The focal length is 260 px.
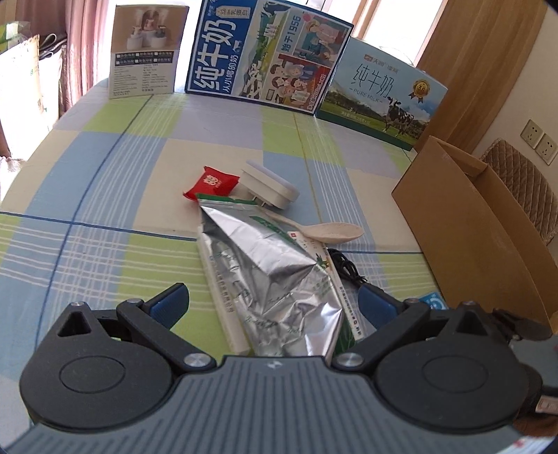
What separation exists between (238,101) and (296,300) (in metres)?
0.444

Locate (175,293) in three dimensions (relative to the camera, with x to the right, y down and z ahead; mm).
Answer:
(-50, 36, 121)

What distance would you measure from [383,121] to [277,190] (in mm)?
421

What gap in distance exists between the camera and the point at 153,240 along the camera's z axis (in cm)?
23.7

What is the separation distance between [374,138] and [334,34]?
0.873 ft

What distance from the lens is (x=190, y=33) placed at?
368mm

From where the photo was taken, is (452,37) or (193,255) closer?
(193,255)

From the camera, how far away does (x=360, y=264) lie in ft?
0.977

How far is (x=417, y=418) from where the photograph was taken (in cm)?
3.6

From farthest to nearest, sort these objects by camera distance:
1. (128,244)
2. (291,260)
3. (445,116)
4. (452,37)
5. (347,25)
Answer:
(445,116)
(452,37)
(347,25)
(128,244)
(291,260)

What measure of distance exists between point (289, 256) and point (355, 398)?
0.135m

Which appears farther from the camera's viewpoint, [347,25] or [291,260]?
[347,25]

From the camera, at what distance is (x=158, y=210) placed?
261 millimetres

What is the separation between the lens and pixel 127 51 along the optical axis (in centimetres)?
32.1

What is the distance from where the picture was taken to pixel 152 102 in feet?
1.314

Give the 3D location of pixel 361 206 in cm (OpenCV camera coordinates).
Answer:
(13.0, -2.3, 37.1)

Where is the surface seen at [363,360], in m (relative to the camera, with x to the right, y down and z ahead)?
(0.024, 0.037, 0.060)

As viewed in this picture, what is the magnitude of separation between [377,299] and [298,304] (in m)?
0.061

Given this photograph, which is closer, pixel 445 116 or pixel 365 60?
pixel 365 60

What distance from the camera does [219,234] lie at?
19.4 cm

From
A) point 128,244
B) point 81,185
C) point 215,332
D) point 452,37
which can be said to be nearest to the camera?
point 215,332

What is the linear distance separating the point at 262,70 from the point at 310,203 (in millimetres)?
293

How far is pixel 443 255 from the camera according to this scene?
0.991 feet
